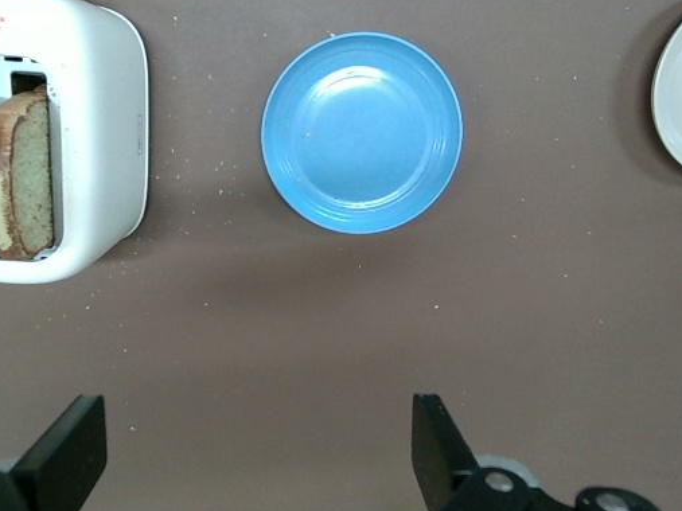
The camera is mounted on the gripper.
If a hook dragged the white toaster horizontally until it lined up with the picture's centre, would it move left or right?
right

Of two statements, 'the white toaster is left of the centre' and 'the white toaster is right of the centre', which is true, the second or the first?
the first

